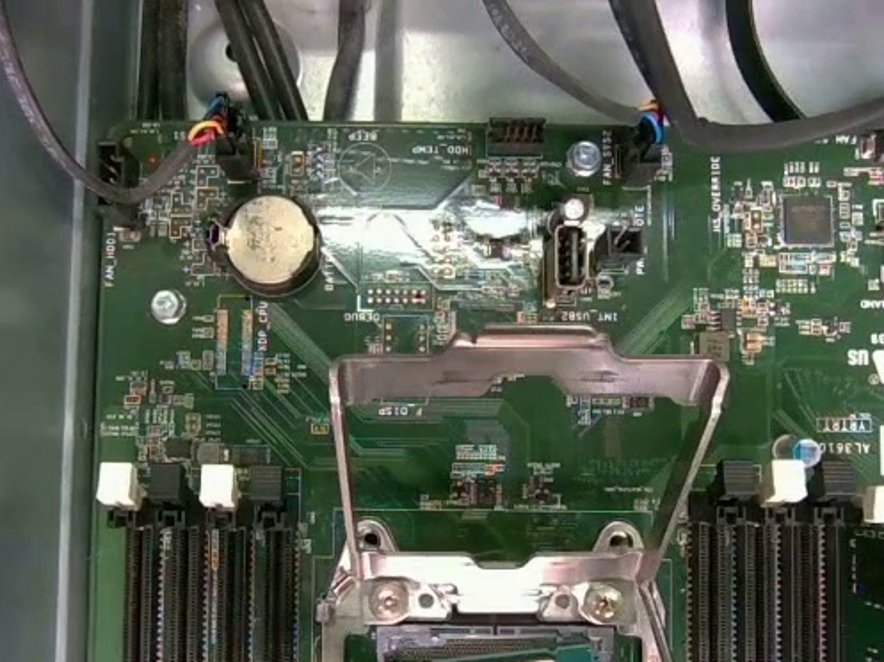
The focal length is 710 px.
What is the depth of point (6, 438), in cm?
13.0
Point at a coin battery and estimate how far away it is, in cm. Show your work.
Location: (271, 241)
Edges: (237, 202), (303, 286)
Size in the image = sqrt((303 - 237)**2 + (286 - 202)**2) = 107 px
Real size ~ 2.4 cm
Distance from the camera = focal length * real size / size in the image = 710 * 2.4 / 107 = 15.9 cm
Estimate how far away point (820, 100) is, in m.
0.177
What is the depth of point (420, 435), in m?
0.159
